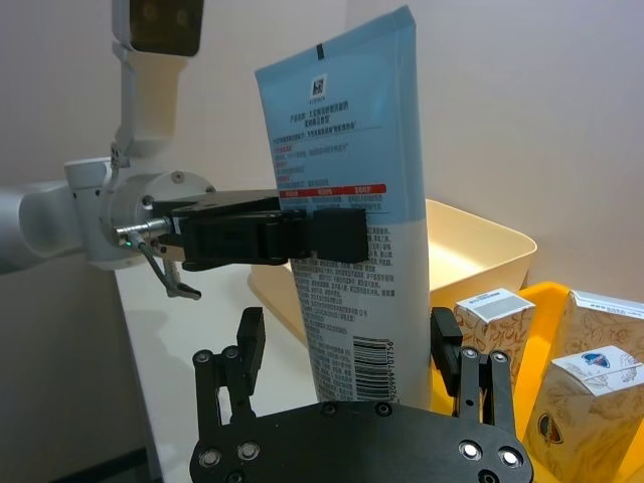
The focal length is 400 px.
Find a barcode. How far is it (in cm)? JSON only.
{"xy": [372, 352], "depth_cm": 15.7}
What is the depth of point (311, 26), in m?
0.80
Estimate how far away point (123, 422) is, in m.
0.95
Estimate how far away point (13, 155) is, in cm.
65.9
